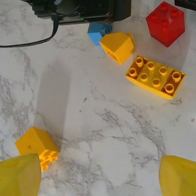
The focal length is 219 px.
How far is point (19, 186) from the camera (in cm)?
7.1
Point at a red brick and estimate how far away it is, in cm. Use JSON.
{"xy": [165, 22], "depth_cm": 24.9}
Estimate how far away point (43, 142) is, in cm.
25.7
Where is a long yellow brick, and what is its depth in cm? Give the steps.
Pixel: (155, 76)
Opposite edges: (131, 65), (178, 87)
Apparent size = √((178 - 131)² + (87 - 65)²) = 52 px
Actual size ≈ 6.2 cm
Depth = focal length · actual size / apparent size = 219 · 6.2 / 52 = 26.1 cm
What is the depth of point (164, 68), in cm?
24.8
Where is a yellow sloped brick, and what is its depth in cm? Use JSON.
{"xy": [116, 46], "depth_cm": 27.2}
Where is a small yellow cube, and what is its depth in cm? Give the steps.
Pixel: (36, 147)
Opposite edges: (24, 133), (51, 162)
Apparent size = √((51 - 24)² + (162 - 133)²) = 40 px
Actual size ≈ 4.9 cm
Depth = focal length · actual size / apparent size = 219 · 4.9 / 40 = 26.8 cm
